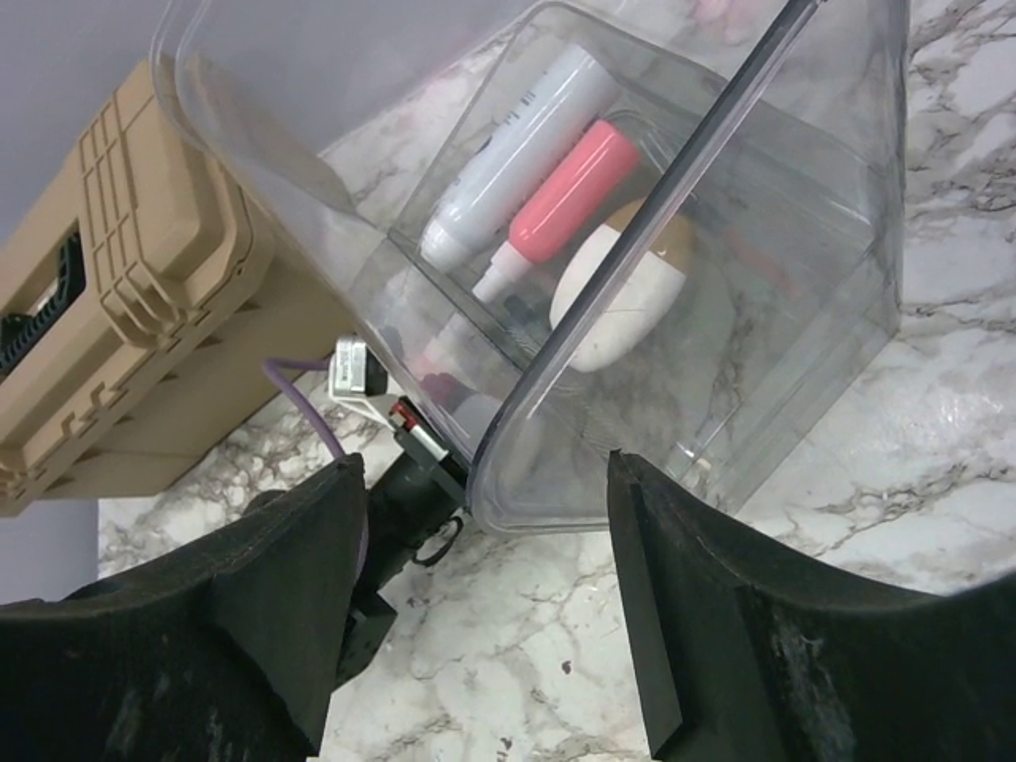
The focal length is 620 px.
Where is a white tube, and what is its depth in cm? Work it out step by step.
Location: (577, 88)
Opposite edges: (429, 263), (598, 64)
Size in the image = √((598 − 429)² + (263 − 64)²) = 261 px
Physical size ≈ 15.0 cm
Depth = focal length × physical size / size in the image = 620 × 15.0 / 261 = 35.6 cm
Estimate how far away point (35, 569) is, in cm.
79.5
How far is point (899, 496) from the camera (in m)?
0.365
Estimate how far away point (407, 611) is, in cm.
53.6
